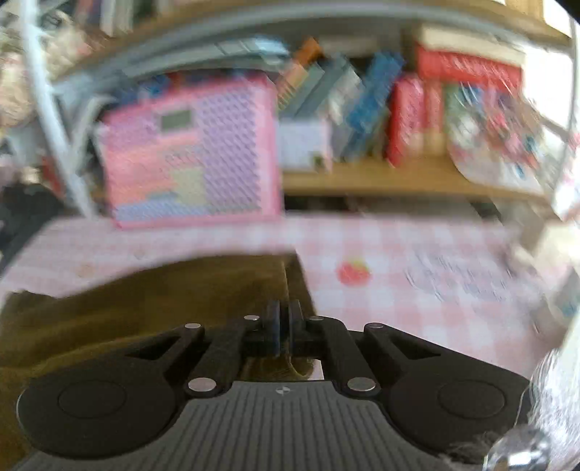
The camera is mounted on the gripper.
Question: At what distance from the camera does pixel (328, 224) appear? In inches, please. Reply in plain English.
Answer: Relative to the camera, pixel (328, 224) sits at a depth of 14.5 in.

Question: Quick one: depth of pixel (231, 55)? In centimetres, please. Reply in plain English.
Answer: From the viewpoint of this photo, pixel (231, 55) is 30.1 cm away.

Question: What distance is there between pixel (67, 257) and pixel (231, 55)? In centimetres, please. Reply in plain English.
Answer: Going straight from pixel (67, 257) to pixel (231, 55) covers 45.6 cm.

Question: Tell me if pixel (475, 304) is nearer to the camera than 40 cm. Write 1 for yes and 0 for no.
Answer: 1

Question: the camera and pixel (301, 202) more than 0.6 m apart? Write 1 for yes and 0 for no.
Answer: 0

